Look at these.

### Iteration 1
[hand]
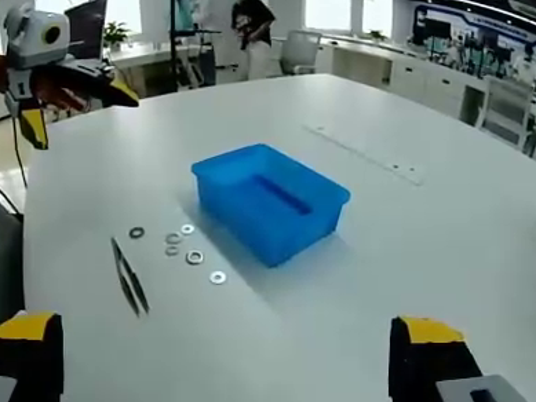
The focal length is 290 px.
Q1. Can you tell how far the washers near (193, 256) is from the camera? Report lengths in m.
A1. About 0.302 meters.


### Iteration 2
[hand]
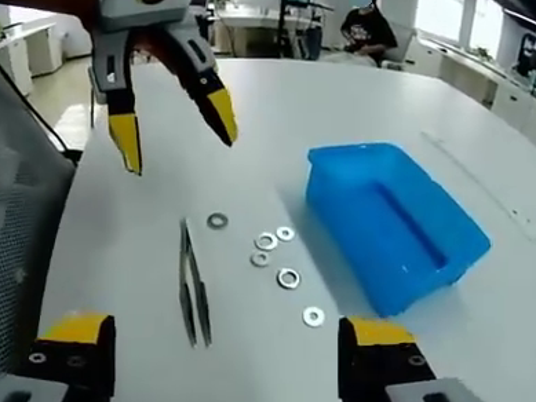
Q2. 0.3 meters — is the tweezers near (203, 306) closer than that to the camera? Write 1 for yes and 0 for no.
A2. 1

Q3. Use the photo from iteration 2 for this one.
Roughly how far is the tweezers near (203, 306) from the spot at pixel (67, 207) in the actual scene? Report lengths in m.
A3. About 0.180 meters.

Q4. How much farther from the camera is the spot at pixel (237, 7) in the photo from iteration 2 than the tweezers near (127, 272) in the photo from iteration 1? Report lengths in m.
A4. 2.427 meters.

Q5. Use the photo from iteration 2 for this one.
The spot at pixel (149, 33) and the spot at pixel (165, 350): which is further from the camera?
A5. The spot at pixel (149, 33).

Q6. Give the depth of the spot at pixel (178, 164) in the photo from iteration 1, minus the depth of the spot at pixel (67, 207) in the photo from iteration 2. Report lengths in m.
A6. 0.220 meters.

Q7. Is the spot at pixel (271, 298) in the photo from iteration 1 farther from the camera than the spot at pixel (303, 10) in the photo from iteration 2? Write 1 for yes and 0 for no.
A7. 0

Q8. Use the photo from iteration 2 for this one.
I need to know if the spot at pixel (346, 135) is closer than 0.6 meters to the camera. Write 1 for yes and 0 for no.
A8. 1

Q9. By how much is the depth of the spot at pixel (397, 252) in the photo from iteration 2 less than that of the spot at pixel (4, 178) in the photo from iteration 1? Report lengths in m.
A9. 1.397 meters.

